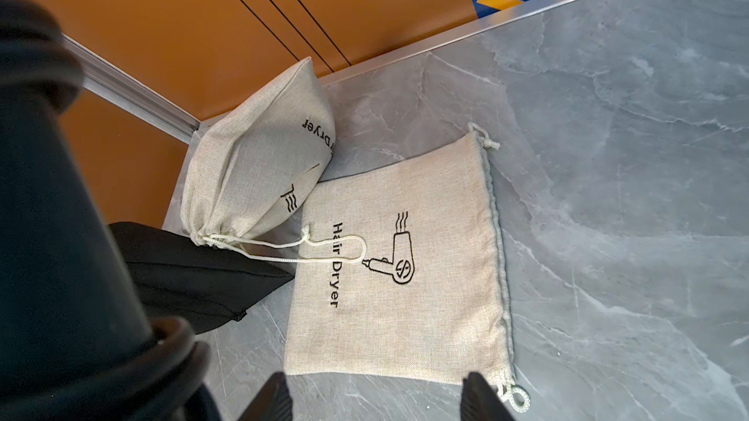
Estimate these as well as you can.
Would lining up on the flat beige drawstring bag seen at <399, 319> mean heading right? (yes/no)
Yes.

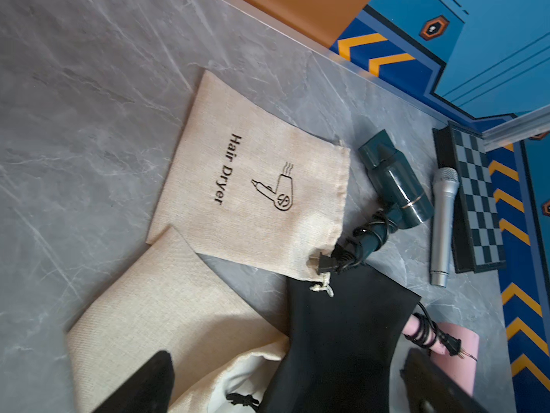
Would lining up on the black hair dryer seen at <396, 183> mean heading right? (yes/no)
Yes.

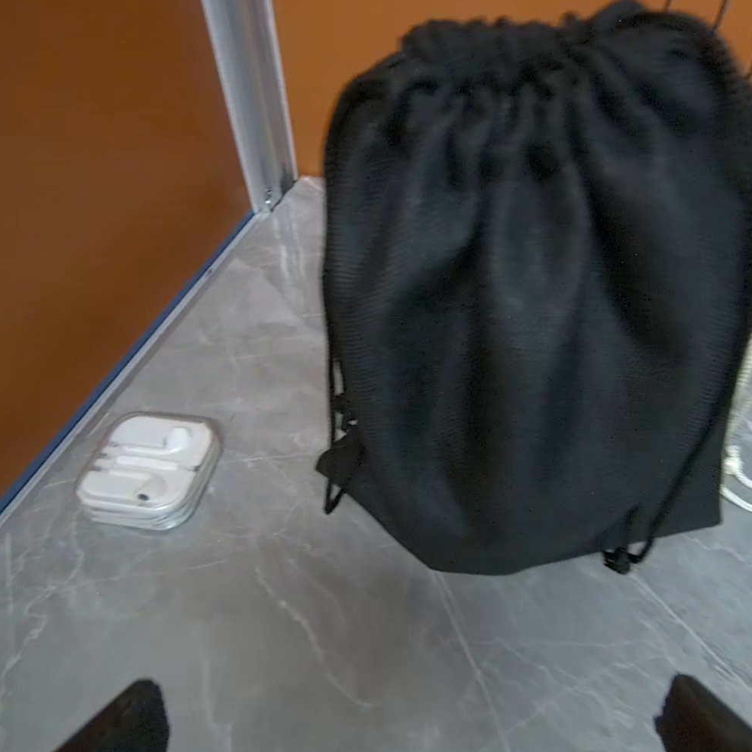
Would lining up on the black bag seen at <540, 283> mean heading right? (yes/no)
Yes.

